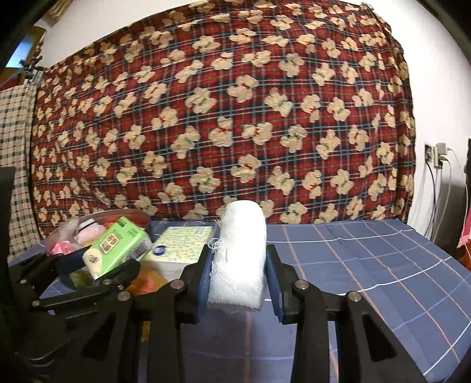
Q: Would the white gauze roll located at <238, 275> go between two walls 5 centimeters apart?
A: Yes
